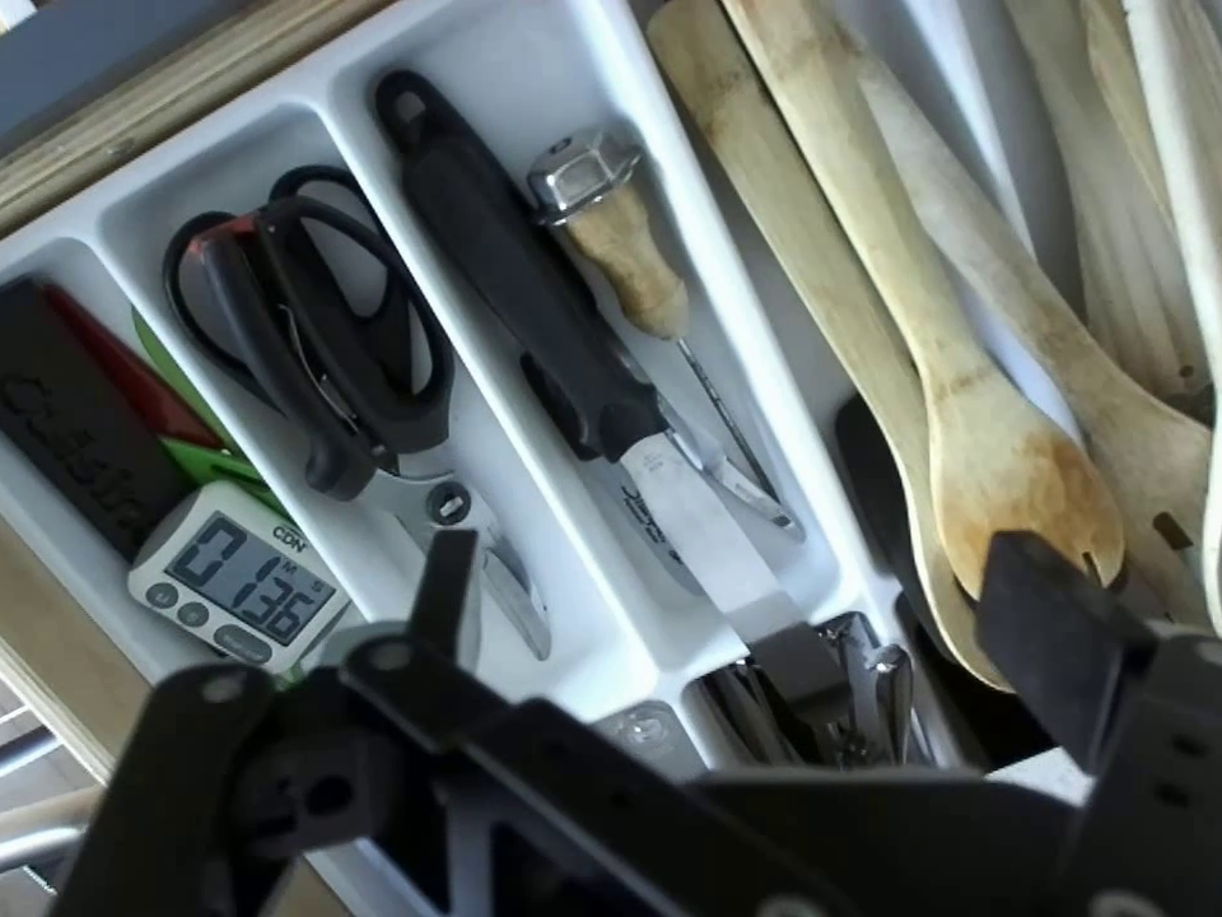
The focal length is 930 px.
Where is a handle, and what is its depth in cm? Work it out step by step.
Pixel: (607, 231)
Opposite edges: (597, 203), (683, 334)
Size in the image = √((683 - 597)² + (334 - 203)²) = 157 px
Physical size ≈ 5.9 cm
Depth = focal length · physical size / size in the image = 930 · 5.9 / 157 = 34.9 cm
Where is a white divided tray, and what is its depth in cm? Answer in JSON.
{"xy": [539, 65], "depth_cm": 31.5}
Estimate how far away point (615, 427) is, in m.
0.343
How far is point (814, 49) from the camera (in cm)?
28.8
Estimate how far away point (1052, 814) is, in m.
0.092
